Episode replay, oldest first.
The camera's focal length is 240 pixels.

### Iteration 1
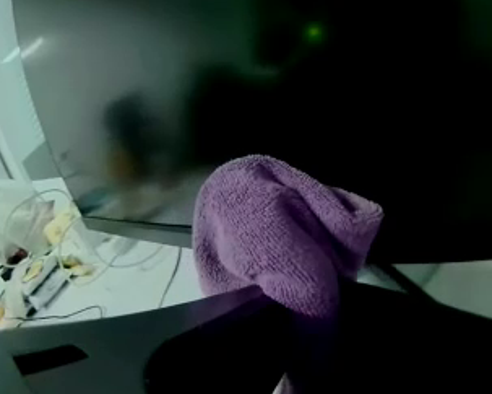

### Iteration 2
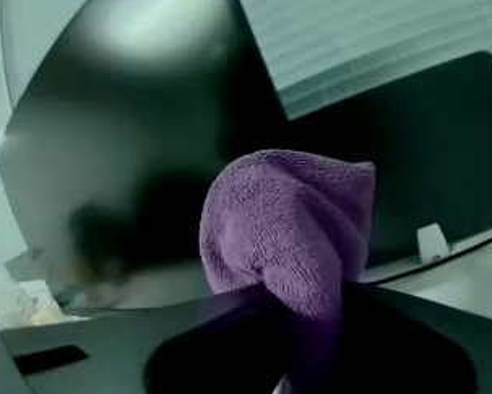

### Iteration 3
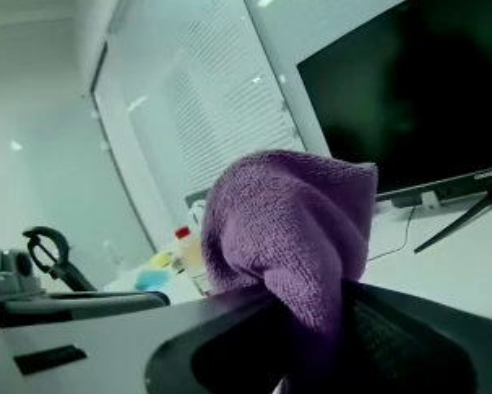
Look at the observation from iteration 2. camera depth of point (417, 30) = 217 millimeters.
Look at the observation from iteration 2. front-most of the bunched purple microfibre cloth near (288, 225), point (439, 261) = The bunched purple microfibre cloth near (288, 225).
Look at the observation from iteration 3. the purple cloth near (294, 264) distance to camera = 88 millimeters.
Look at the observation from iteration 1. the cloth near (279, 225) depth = 93 millimeters.
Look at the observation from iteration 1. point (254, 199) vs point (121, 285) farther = Point (121, 285).
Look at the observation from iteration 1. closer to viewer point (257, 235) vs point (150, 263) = Point (257, 235).
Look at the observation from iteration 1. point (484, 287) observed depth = 136 millimeters.
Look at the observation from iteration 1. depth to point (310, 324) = 86 millimeters.
